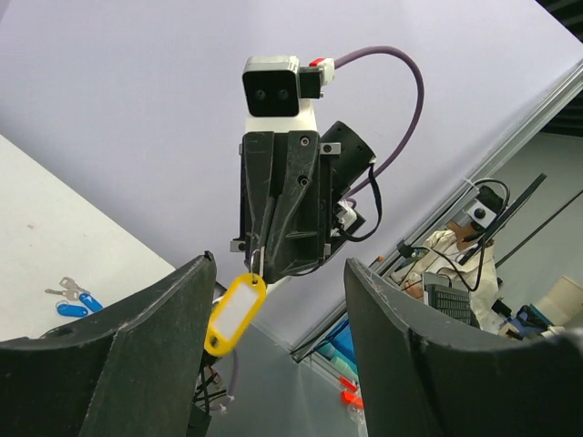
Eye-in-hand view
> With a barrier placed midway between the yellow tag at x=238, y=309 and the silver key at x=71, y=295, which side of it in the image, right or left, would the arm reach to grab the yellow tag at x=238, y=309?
Right
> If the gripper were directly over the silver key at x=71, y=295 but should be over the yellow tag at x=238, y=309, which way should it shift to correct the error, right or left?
Right
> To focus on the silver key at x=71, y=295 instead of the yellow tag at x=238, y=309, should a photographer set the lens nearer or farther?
Farther
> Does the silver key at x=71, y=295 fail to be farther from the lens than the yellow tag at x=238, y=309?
No
